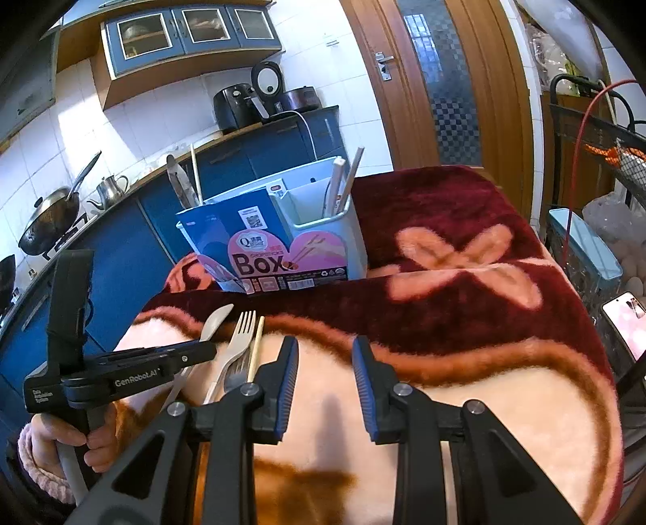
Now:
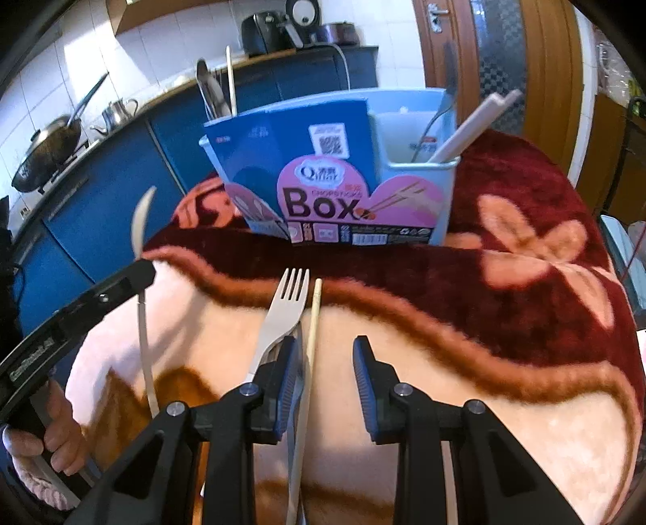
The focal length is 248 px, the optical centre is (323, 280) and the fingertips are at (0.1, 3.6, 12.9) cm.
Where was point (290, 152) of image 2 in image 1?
[232, 230]
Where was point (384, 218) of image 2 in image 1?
[305, 266]
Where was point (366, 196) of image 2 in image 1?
[286, 252]
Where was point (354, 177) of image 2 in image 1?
[274, 241]
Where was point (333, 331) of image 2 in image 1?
[270, 350]
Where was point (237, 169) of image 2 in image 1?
[204, 245]
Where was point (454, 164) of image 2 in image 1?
[344, 214]
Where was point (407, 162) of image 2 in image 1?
[308, 222]
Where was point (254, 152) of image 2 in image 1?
[211, 231]
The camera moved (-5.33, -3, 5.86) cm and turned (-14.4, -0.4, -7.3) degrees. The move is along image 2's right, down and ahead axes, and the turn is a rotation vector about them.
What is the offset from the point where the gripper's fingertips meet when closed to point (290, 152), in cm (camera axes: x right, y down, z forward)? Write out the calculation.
Match in image 1: (232, 230)
Lens distortion: too large to triangulate
Estimated depth ≈ 13.8 cm
Right of the camera ≈ -2.0 cm
Down from the camera ≈ -7.9 cm
Offset = (right, down, depth) − fingertips = (-2.0, -7.9, 13.8) − (0.1, 3.6, 12.9) = (-2.1, -11.5, 0.9) cm
Is that point where the fingertips would close? no
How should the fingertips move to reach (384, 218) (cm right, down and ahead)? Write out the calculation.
Match in image 1: (305, 266)
Lens distortion: small
With the camera's turn undone = (305, 266) rotated by (14.4, 0.4, 7.3) degrees = (312, 199)
Parallax in x = 312 − 384 = -72 px
Pixels from centre = 312 − 323 = -11 px
Depth = (focal length × move right − pixels from centre × move ahead) / parallax = (248 × (-5.33) − (-11) × 5.86) / (-72) = (-1321.84 − (-64.46)) / (-72) = -1257.38 / (-72) = 17.5 cm
Right of the camera ≈ 4.5 cm
Down from the camera ≈ -4.6 cm
Offset = (right, down, depth) − fingertips = (4.5, -4.6, 17.5) − (0.1, 3.6, 12.9) = (4.4, -8.2, 4.6) cm
Is that point where the fingertips would close? no
